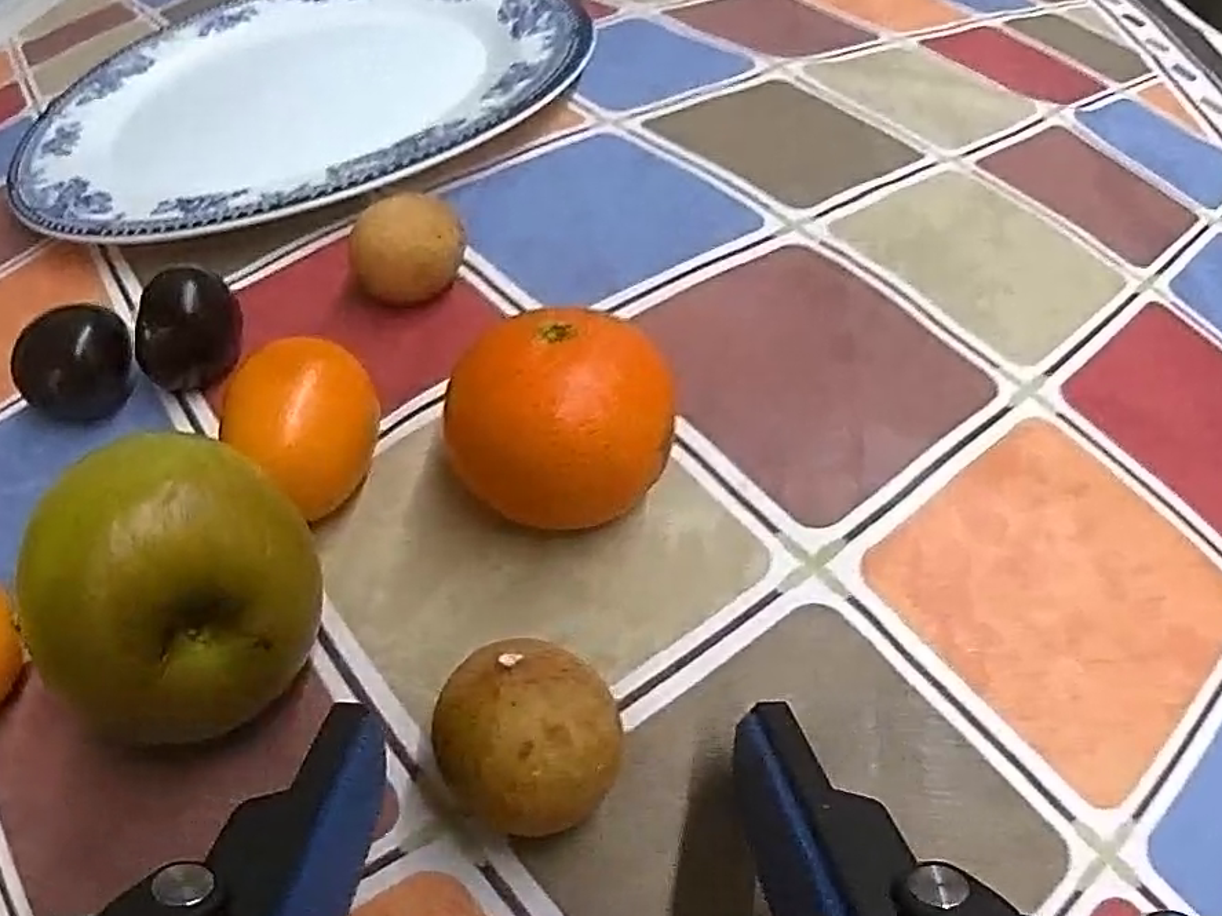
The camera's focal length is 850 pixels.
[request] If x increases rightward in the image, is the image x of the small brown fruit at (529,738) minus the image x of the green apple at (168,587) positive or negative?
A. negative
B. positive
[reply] B. positive
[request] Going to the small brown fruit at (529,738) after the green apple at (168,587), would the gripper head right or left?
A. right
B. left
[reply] A. right
